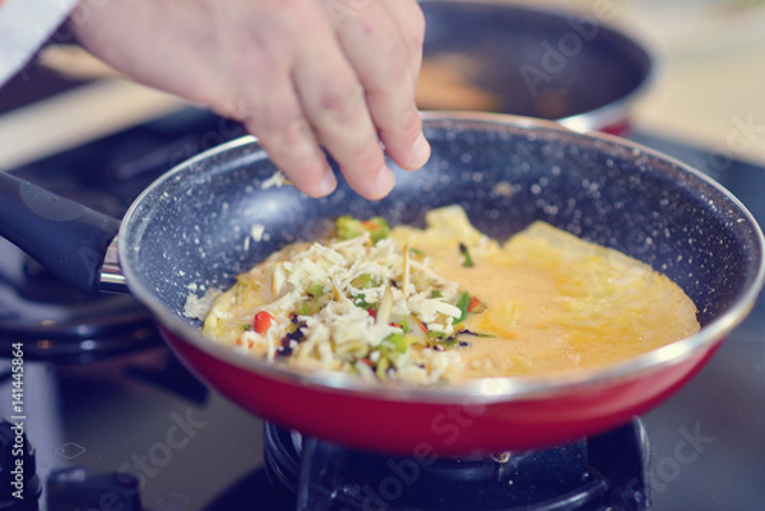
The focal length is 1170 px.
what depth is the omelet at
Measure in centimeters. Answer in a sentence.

That's 43.1 cm.

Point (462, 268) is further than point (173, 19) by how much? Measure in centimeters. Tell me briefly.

By about 12.4 cm.

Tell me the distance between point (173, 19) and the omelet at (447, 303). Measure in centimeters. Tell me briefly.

~14.4 cm

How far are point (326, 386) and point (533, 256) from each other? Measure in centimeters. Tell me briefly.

Around 17.9 cm, point to point.

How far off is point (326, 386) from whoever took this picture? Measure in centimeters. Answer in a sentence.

I'd say 34.5 cm.

